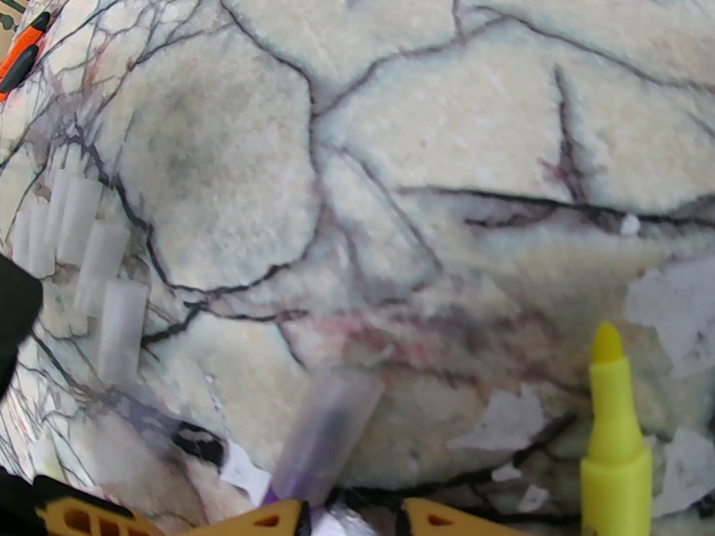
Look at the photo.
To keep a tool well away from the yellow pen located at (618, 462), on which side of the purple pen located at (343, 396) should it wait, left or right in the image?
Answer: left
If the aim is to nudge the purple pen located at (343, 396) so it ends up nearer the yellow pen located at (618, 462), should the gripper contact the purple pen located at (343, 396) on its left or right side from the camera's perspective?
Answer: left
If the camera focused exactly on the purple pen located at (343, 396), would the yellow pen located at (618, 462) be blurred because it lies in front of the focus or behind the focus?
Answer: in front of the focus
